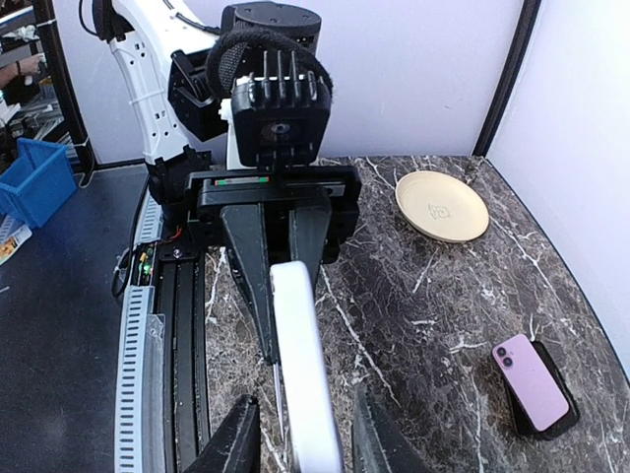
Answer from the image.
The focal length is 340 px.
What is the depth value of pixel (x=47, y=146)?
[A] 386 millimeters
[B] 551 millimeters
[C] 190 millimeters
[D] 271 millimeters
Answer: [B] 551 millimeters
Is pixel (x=378, y=266) in front of pixel (x=194, y=41), as seen from the camera?
[A] Yes
[B] No
Answer: [B] No
I need to know if pixel (x=392, y=52) is closer than 940 millimeters to the camera.
[A] Yes
[B] No
Answer: [A] Yes
From the camera, how far is pixel (x=60, y=13)?
[A] 843 millimeters
[B] 415 millimeters
Answer: [B] 415 millimeters
Camera-to-pixel (x=29, y=292) range?
[A] 444 millimeters
[B] 309 millimeters
[C] 215 millimeters
Answer: [A] 444 millimeters
Range to pixel (x=551, y=175)?
[A] 306 millimeters
[B] 615 millimeters
[C] 1237 millimeters
Answer: [B] 615 millimeters
